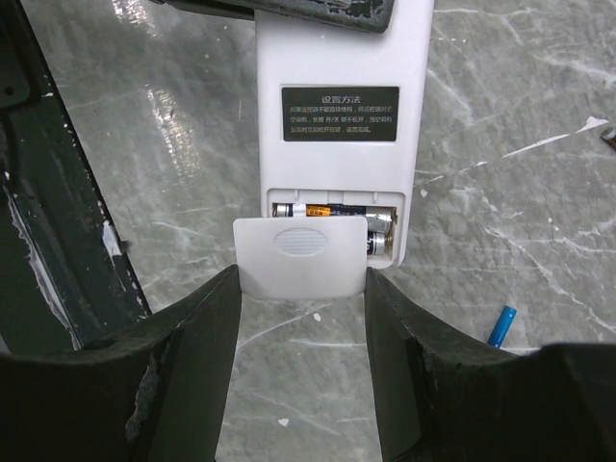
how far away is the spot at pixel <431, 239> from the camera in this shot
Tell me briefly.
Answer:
Around 0.334 metres.
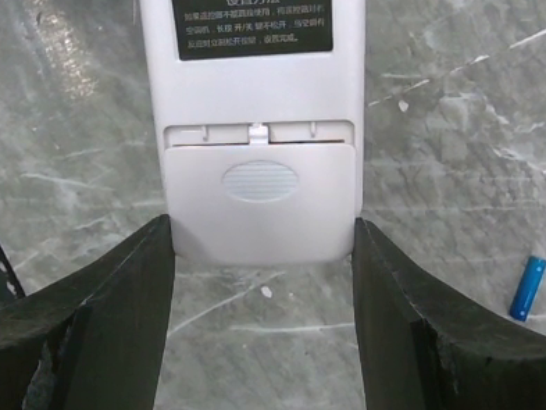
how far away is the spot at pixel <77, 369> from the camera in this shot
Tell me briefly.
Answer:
Around 0.077 metres.
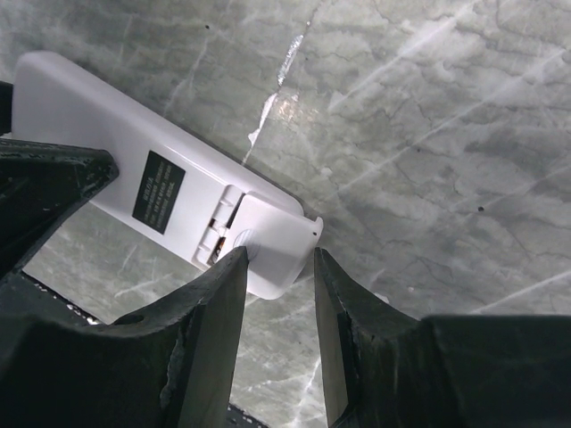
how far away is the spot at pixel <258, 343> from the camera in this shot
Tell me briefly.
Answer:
Around 0.199 metres.
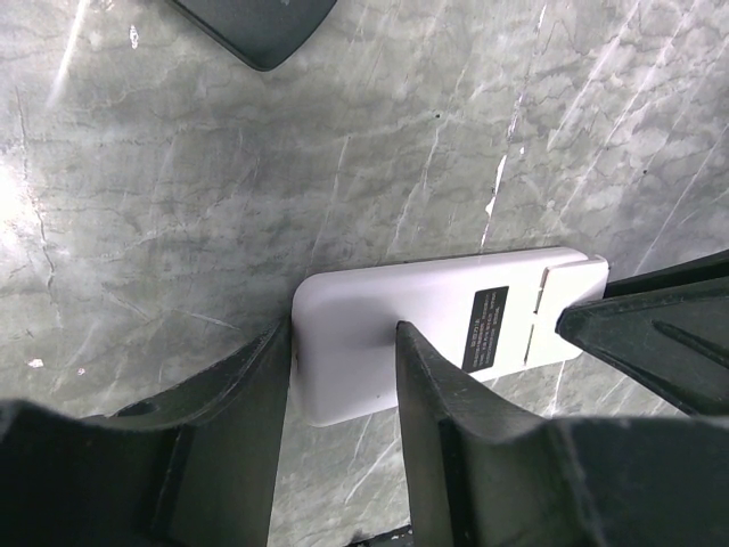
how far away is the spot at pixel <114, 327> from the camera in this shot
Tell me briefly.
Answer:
Around 0.128 metres.
